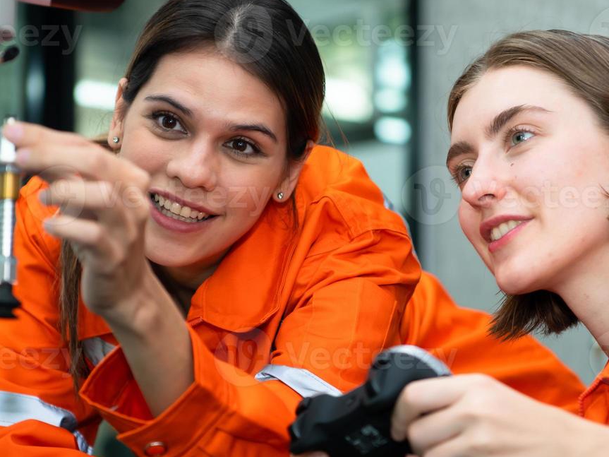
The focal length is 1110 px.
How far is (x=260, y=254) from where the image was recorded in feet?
4.55

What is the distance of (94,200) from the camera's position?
0.84 metres

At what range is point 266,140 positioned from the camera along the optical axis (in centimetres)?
133

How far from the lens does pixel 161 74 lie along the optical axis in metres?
1.35

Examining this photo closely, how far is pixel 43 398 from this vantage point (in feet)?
4.31

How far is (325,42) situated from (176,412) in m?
3.01

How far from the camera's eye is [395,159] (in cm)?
364

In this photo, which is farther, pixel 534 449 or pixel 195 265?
pixel 195 265

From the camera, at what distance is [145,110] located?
4.36 ft

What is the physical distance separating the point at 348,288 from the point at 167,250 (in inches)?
8.7

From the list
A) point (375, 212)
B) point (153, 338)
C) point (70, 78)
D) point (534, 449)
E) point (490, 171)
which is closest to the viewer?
point (534, 449)

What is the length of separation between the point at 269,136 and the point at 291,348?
26cm

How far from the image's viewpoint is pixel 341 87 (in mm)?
3815

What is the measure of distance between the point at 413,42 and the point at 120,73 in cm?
117

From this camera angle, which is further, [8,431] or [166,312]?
[8,431]

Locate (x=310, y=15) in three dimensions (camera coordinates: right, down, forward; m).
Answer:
(0.02, -0.77, 3.99)

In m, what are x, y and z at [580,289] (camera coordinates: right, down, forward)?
(0.30, 0.07, 1.22)

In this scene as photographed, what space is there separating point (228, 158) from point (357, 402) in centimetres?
55

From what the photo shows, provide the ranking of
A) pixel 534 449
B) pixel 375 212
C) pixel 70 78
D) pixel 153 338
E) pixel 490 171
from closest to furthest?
pixel 534 449 < pixel 153 338 < pixel 490 171 < pixel 375 212 < pixel 70 78

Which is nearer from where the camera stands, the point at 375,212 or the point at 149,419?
the point at 149,419

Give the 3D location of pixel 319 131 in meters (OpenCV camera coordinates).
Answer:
(0.02, -0.13, 1.48)

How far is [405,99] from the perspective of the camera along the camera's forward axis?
3.64 m

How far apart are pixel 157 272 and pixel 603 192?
57 cm
